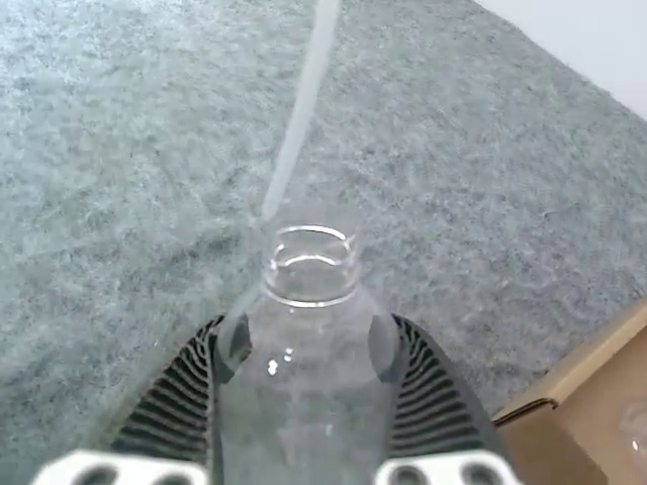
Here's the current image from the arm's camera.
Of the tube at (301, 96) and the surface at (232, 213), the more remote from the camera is the tube at (301, 96).
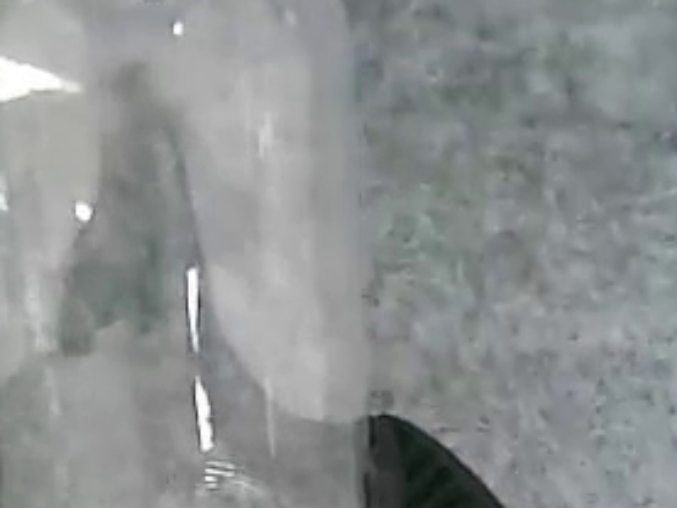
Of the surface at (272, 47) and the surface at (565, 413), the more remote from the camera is the surface at (565, 413).
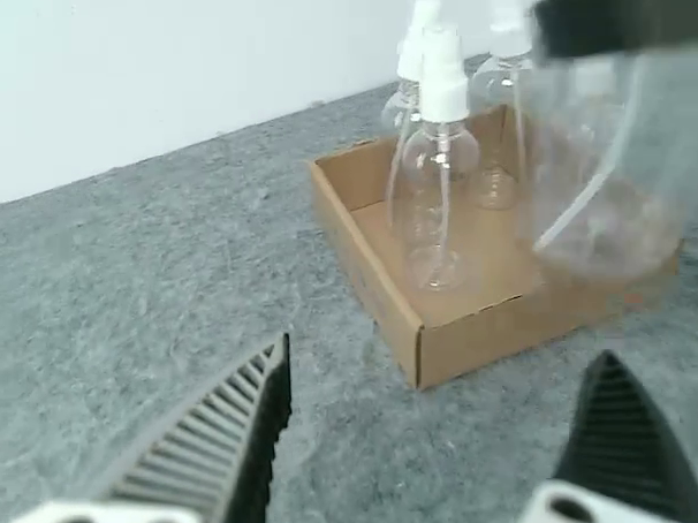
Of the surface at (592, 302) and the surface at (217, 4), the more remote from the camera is the surface at (217, 4).
